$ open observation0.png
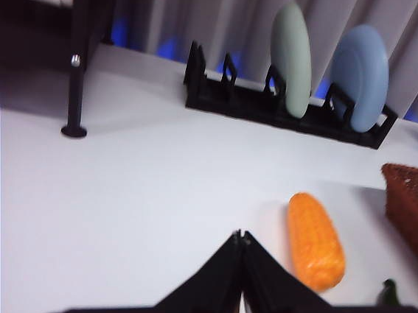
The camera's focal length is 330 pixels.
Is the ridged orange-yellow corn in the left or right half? right
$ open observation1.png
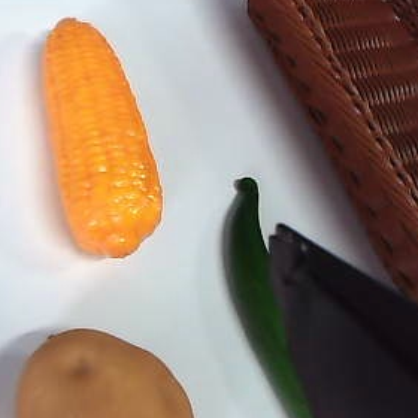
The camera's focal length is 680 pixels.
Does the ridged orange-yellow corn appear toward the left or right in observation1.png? left
